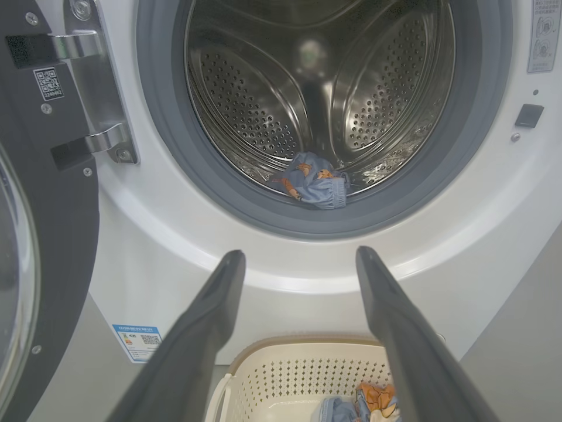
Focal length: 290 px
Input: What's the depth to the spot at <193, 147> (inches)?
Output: 12.0
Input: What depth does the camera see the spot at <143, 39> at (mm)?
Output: 253
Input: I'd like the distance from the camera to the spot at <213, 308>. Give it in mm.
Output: 79
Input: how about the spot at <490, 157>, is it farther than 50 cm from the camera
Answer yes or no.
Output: no
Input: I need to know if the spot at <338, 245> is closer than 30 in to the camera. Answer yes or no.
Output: yes
